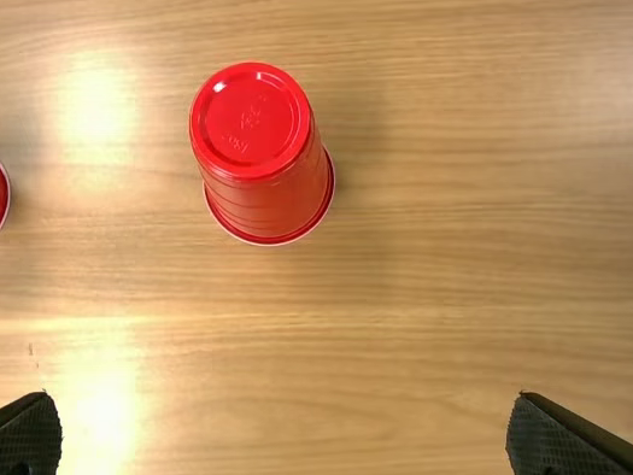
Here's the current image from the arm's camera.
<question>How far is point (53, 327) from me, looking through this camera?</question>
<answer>About 32.7 cm</answer>
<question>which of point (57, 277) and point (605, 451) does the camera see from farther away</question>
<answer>Point (57, 277)</answer>
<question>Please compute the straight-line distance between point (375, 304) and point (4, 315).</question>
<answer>About 27.3 cm</answer>
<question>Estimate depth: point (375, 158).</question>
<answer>About 35.1 cm</answer>
